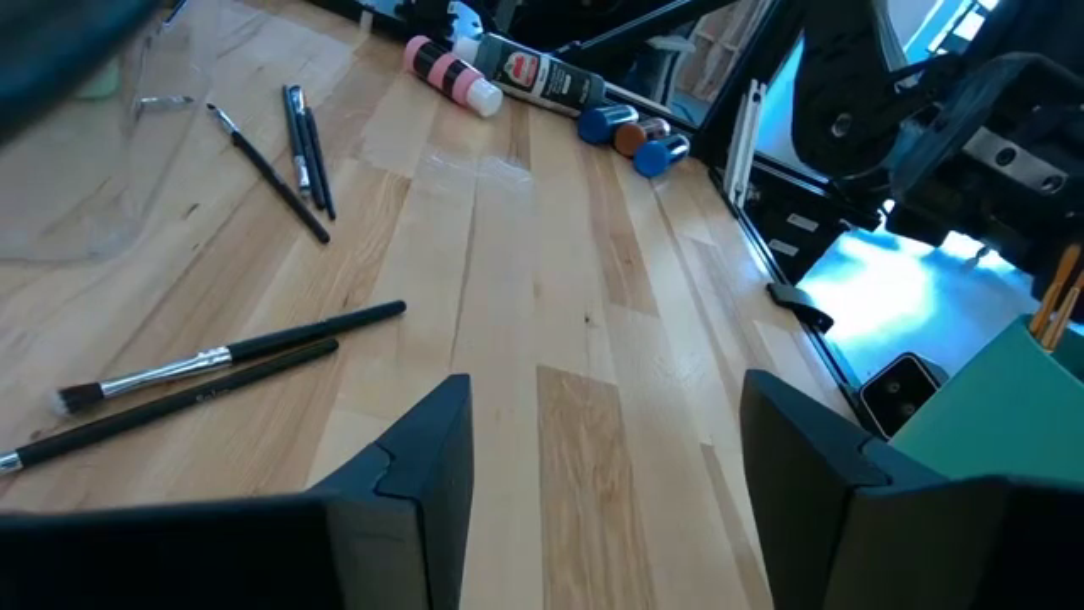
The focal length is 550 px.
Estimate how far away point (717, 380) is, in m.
0.333
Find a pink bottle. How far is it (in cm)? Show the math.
Location: (431, 61)
Edges: (407, 47), (499, 107)
Apparent span = sqrt((499 - 407)**2 + (107 - 47)**2) = 110 px
Physical span ~ 10.4 cm
Depth = focal length * physical span / apparent span = 550 * 10.4 / 110 = 52.0 cm
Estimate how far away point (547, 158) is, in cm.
49.7
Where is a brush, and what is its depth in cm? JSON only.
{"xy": [73, 399], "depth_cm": 17.2}
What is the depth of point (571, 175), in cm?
48.7
